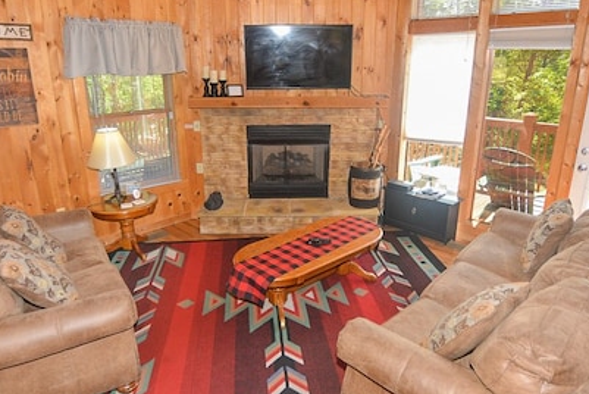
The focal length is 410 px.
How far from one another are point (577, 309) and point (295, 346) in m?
1.74

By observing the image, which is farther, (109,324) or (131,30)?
(131,30)

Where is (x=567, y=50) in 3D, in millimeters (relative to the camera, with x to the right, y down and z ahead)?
(2465, -1325, 3620)

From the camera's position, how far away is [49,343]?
6.76ft

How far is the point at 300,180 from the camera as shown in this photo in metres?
5.03

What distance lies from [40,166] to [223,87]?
202 centimetres

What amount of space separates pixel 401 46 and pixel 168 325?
3.74 metres

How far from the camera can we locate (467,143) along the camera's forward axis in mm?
4294

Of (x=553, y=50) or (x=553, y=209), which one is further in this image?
(x=553, y=50)

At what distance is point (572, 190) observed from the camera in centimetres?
373

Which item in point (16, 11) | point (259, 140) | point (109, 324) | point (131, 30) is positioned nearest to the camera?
point (109, 324)

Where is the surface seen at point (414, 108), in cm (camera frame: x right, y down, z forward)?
(140, -104, 468)

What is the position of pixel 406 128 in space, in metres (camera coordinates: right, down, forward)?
(1.33, -0.82, 4.80)

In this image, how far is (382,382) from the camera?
189 cm

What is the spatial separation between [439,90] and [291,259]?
2.68 meters

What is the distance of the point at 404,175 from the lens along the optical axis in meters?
5.05

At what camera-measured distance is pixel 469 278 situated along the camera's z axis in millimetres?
2774

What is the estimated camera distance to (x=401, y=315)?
246 centimetres

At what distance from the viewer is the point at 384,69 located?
4.68m

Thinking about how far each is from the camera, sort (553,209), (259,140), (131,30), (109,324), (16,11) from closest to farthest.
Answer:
(109,324) < (553,209) < (16,11) < (131,30) < (259,140)

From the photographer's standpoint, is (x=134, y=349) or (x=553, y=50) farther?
(x=553, y=50)

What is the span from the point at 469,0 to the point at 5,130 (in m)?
4.59

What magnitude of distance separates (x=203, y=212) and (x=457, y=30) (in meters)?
3.36
